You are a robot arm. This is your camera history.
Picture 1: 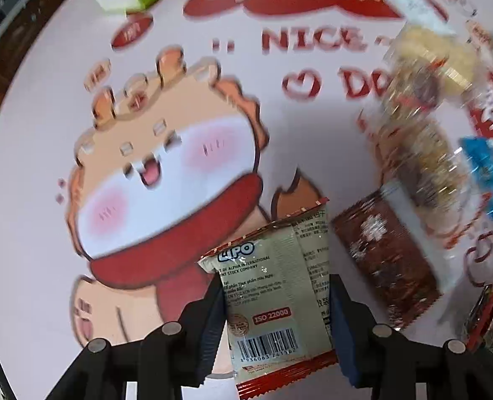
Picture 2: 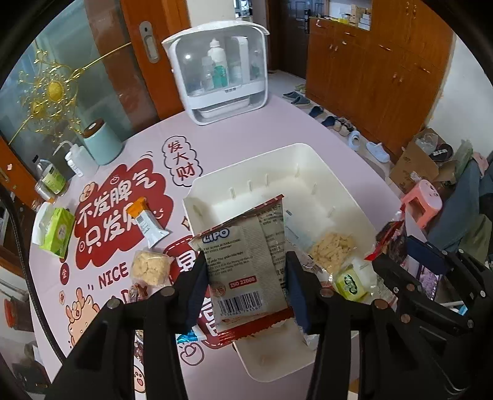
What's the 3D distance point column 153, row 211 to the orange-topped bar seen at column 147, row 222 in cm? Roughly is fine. roughly 5 cm
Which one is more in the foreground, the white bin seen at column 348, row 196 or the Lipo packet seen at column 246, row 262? the Lipo packet
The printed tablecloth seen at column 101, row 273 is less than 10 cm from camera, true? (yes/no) no
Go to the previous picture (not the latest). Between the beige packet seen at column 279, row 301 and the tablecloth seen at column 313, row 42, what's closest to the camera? the beige packet
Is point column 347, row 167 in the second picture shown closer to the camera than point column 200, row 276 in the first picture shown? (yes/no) no
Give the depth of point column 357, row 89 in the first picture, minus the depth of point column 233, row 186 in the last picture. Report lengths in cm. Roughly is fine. -18 cm
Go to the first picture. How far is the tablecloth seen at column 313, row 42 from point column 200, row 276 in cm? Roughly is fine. roughly 21 cm
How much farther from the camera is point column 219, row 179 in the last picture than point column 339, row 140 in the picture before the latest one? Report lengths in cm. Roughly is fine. 16 cm
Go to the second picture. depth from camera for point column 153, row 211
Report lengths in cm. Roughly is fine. roughly 39 cm
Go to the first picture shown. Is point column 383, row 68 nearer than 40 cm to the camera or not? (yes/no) yes
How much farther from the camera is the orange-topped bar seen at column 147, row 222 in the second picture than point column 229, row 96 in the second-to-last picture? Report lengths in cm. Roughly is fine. 16 cm
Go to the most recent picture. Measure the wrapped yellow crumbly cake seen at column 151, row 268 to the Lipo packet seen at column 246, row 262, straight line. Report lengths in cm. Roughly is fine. roughly 26 cm
